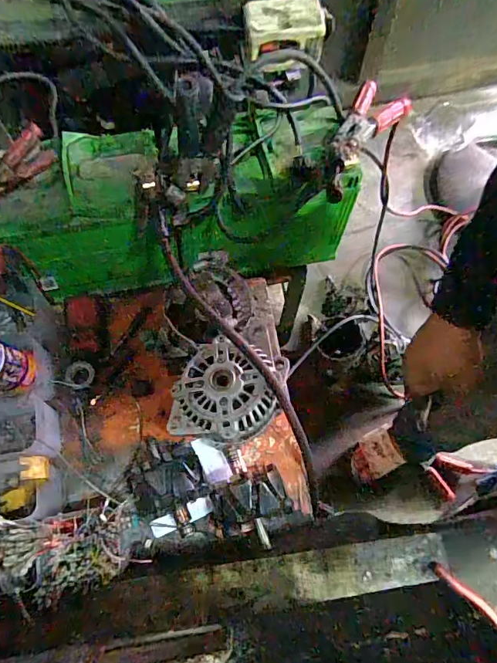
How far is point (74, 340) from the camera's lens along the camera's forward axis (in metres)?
0.71

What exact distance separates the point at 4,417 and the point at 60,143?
43.9 centimetres

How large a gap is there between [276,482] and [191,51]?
566 millimetres

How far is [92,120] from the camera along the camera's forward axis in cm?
73.7

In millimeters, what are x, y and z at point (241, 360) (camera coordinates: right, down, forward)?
(-12, 48, 583)

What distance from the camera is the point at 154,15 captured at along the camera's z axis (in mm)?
595

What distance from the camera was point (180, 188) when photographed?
0.67 metres

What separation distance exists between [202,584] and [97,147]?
2.228 feet

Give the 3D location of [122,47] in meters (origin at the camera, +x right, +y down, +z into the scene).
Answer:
(-0.166, -0.354, 0.614)

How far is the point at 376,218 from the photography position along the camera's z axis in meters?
1.39

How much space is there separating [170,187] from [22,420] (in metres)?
0.42

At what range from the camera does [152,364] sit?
28.05 inches

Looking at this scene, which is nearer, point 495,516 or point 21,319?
point 495,516

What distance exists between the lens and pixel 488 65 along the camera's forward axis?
5.086ft

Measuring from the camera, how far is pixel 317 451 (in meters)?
1.12

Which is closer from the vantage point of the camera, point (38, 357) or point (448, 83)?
point (38, 357)

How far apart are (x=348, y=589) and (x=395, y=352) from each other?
0.70 metres

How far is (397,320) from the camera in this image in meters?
1.35

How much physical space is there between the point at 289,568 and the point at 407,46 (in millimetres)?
1469

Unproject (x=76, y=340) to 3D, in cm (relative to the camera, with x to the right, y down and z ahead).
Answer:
(-28.4, 2.5, 71.0)

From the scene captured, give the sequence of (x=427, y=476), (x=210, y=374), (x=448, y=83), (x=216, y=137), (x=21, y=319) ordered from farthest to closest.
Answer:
(x=448, y=83) > (x=427, y=476) > (x=21, y=319) > (x=216, y=137) > (x=210, y=374)

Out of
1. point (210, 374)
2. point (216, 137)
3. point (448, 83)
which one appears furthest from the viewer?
point (448, 83)
